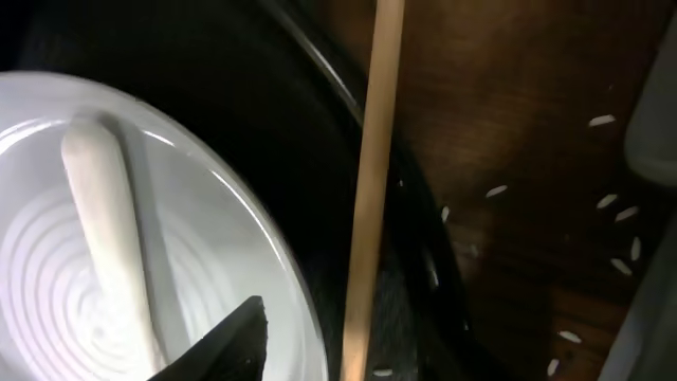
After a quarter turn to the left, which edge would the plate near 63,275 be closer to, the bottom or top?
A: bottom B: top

A

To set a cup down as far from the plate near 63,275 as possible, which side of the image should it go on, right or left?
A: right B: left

A

